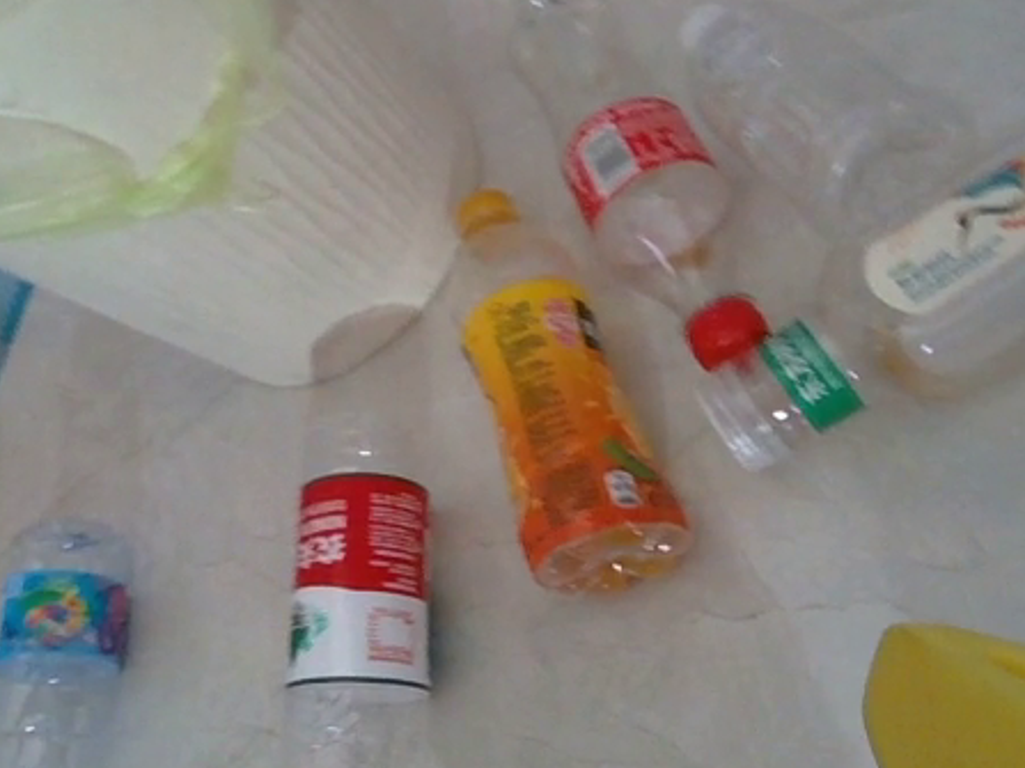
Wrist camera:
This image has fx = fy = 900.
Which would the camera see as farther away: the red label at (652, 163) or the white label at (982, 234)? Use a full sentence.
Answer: Measured from the camera, the farther of the red label at (652, 163) and the white label at (982, 234) is the red label.
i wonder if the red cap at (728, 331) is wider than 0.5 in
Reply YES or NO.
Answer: YES
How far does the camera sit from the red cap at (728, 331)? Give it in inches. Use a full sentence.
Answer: Relative to the camera, the red cap at (728, 331) sits at a depth of 13.7 in.
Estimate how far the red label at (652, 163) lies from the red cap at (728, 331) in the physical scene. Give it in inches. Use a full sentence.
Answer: Measured in 3D, the distance from the red cap at (728, 331) to the red label at (652, 163) is 3.2 in.
